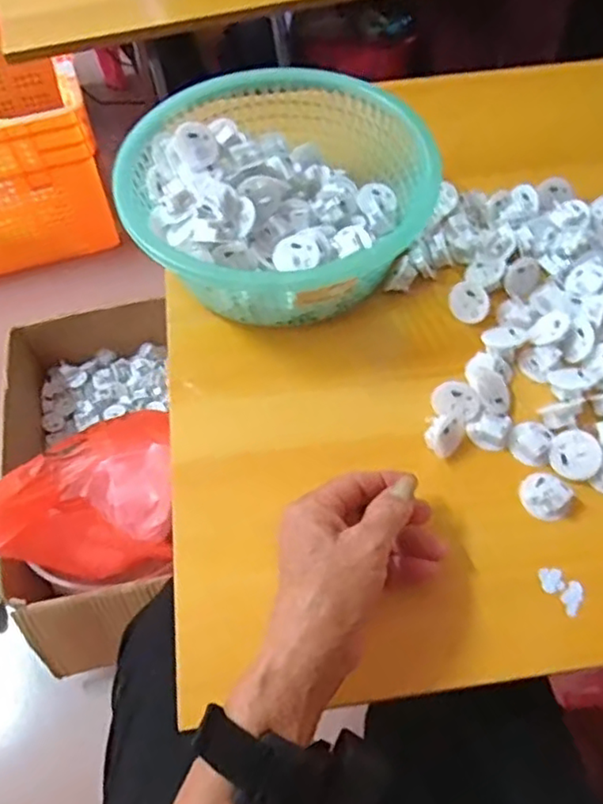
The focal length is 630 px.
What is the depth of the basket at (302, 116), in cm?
49.9
